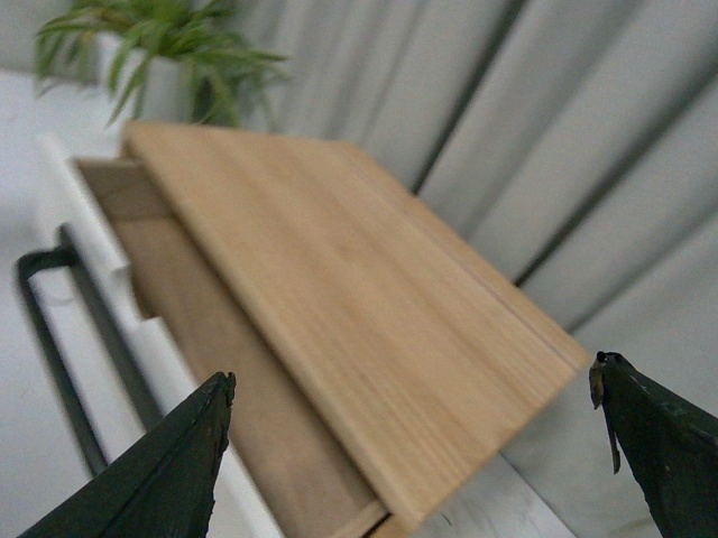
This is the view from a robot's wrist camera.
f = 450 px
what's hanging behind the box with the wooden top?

a pale curtain

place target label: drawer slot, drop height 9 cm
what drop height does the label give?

the drop height is 9 cm.

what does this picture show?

a gripper's dark fingers are in front of a wooden-topped box with its drawer pulled open, with a leafy plant and a curtain in the background.

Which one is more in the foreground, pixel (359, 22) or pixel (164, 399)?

pixel (164, 399)

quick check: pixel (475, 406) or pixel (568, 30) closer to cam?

pixel (475, 406)

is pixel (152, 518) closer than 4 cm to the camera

no

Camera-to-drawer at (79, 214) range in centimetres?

26.9 cm

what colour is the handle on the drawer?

the handle is black.

